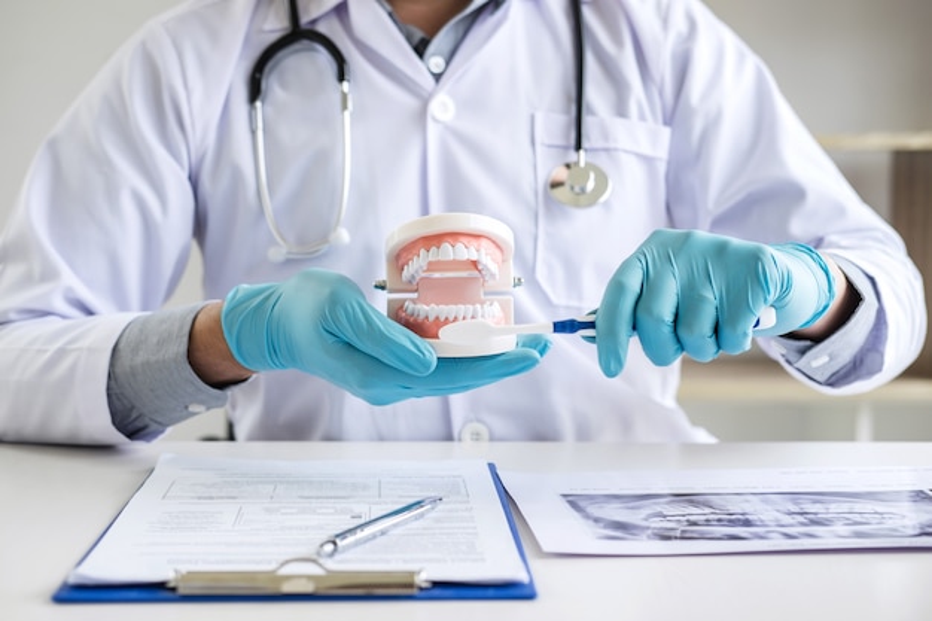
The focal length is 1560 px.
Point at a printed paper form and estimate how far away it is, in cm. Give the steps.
Location: (301, 518)
Endpoints: (113, 523), (502, 518)
Span in pixels = sqrt((502 - 113)**2 + (523 - 518)**2) = 389 px
Physical span ~ 20.6 cm
Distance = focal length * physical span / span in pixels = 1560 * 20.6 / 389 = 82.6 cm
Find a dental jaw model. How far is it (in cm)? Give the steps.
Location: (451, 279)
Endpoints: (422, 218), (487, 355)
Span in pixels = sqrt((487 - 422)**2 + (355 - 218)**2) = 152 px
Physical span ~ 8.8 cm
Distance = focal length * physical span / span in pixels = 1560 * 8.8 / 152 = 90.3 cm
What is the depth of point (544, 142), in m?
1.195
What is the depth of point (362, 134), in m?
1.180
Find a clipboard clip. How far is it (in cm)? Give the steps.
Location: (299, 581)
Endpoints: (168, 584), (428, 581)
Span in pixels = sqrt((428 - 168)**2 + (584 - 581)**2) = 260 px
Physical span ~ 12.2 cm
Distance = focal length * physical span / span in pixels = 1560 * 12.2 / 260 = 73.2 cm
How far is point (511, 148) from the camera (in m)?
1.188
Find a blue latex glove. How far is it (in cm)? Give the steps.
Location: (352, 341)
Endpoints: (224, 311), (530, 368)
Span in pixels = sqrt((530 - 224)**2 + (368 - 311)**2) = 311 px
Physical span ~ 18.9 cm
Distance = focal length * physical span / span in pixels = 1560 * 18.9 / 311 = 94.8 cm
